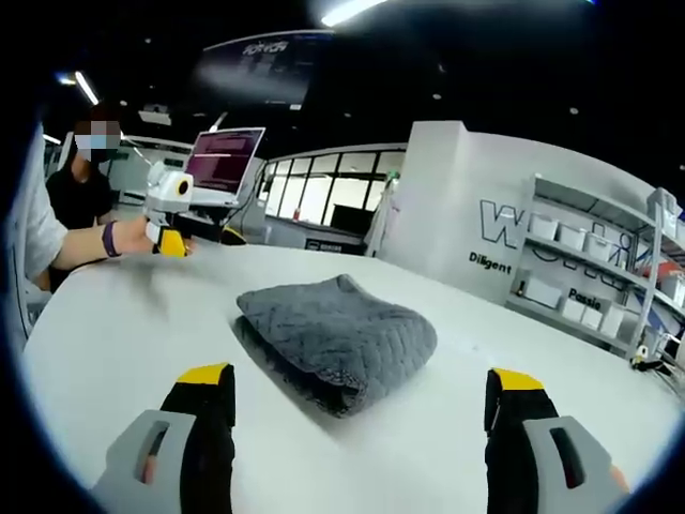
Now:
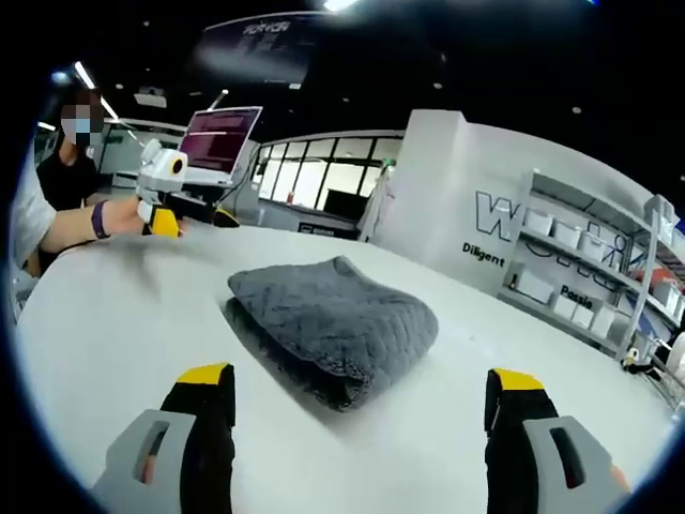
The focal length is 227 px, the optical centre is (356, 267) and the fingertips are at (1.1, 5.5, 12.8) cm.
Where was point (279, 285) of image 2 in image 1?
[284, 305]
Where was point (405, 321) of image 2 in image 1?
[401, 335]
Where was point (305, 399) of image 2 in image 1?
[307, 407]
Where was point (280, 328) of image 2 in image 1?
[285, 343]
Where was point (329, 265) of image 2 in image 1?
[332, 283]
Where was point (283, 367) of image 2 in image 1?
[287, 379]
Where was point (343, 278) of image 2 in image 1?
[345, 295]
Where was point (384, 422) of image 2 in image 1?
[379, 431]
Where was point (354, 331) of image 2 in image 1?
[352, 345]
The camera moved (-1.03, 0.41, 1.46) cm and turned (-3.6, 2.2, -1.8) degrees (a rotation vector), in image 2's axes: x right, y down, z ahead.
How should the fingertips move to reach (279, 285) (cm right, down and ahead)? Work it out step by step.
Same point in image 1: (284, 305)
Lens distortion: small
Without the rotation = (284, 305) rotated by (3.6, -2.2, 1.8) degrees = (274, 288)
Shift in x = 274 − 279 = -5 px, too small to triangulate
Depth ≈ 20.7 cm
Right of the camera ≈ -7.3 cm
Down from the camera ≈ 1.7 cm
From the fingertips = (right, down, depth) − fingertips = (-7.3, 1.7, 20.7) − (1.1, 5.5, 12.8) = (-8.4, -3.8, 7.9) cm
Between the fingers? no
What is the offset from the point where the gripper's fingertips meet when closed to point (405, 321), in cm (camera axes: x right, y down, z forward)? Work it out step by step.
Same point in image 1: (401, 335)
Lens distortion: too large to triangulate
Depth ≈ 19.6 cm
Right of the camera ≈ 4.4 cm
Down from the camera ≈ 4.9 cm
From the fingertips = (right, down, depth) − fingertips = (4.4, 4.9, 19.6) − (1.1, 5.5, 12.8) = (3.3, -0.6, 6.8) cm
Between the fingers? no
